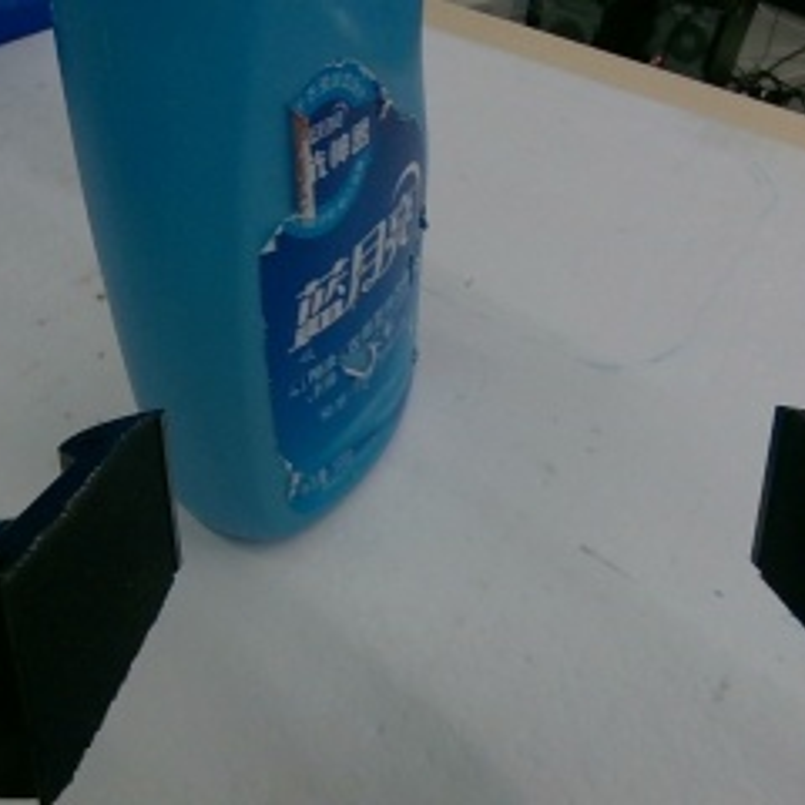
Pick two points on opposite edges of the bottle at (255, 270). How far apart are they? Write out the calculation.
Real size ≈ 6.9 cm
Opposite edges: (102, 270), (417, 270)
Size in pixels = 417 − 102 = 315 px
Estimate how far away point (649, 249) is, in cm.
27.2
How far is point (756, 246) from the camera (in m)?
0.274
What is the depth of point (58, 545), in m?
0.071
